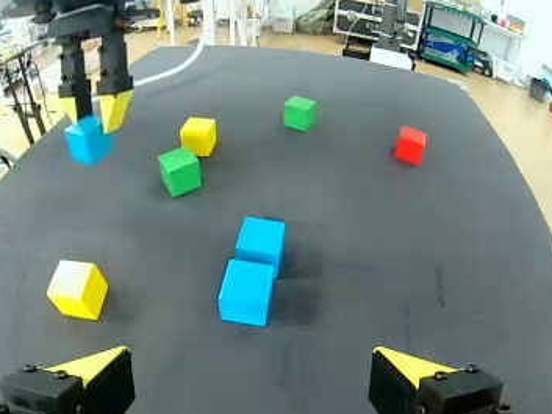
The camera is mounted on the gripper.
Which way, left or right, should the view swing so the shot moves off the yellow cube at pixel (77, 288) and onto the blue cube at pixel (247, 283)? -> Right.
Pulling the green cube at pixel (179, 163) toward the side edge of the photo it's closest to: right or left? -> Left.
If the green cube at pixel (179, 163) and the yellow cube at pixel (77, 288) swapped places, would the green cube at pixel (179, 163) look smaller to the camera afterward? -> No.
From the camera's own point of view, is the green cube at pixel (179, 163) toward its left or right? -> Left.
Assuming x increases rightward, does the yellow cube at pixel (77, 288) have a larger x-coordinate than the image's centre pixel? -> No.
